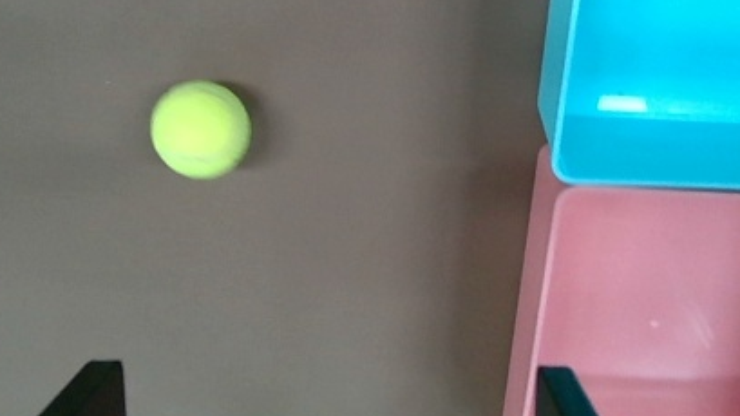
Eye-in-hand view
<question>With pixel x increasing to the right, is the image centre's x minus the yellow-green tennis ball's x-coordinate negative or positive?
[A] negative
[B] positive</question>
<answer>[B] positive</answer>
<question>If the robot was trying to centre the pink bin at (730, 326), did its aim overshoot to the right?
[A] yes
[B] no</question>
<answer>[B] no</answer>
